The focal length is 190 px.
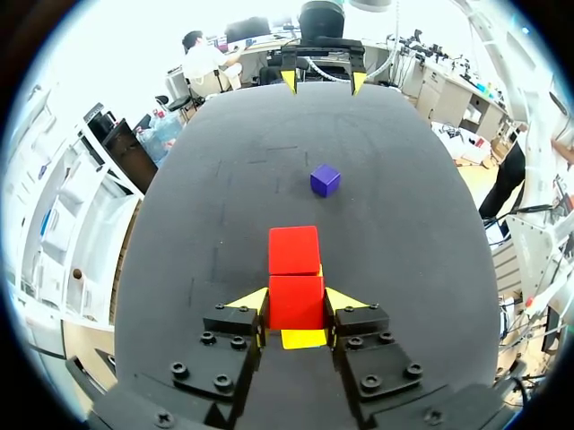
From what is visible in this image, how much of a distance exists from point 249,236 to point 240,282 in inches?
2.57

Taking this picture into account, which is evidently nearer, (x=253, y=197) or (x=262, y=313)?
(x=262, y=313)

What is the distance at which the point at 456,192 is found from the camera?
264mm

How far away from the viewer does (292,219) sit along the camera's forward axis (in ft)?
0.86

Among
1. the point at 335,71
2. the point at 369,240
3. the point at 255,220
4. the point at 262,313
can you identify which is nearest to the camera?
the point at 262,313

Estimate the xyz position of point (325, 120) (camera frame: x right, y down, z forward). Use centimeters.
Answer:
(6.5, -22.1, 37.7)

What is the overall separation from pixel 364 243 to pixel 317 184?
10.4 cm

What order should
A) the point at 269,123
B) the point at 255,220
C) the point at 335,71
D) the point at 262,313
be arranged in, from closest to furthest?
the point at 262,313, the point at 255,220, the point at 269,123, the point at 335,71

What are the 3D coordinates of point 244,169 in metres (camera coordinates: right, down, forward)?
(-0.090, -0.088, 0.317)

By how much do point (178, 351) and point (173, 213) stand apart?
227 mm

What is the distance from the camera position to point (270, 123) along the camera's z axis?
15.18 inches

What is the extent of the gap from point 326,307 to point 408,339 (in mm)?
174

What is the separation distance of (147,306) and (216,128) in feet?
1.36

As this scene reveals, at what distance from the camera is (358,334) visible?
0.226ft

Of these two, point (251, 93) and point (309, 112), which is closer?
point (309, 112)

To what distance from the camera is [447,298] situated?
0.18 meters

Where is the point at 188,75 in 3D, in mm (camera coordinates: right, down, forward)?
(-1016, -1369, 1183)

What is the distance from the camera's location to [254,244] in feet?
0.81

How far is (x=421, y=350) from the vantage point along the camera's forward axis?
15.4cm

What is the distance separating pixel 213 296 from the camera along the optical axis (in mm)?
212

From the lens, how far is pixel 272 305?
0.311ft

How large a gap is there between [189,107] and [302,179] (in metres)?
2.18

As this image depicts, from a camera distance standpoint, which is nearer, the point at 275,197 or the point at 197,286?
the point at 197,286
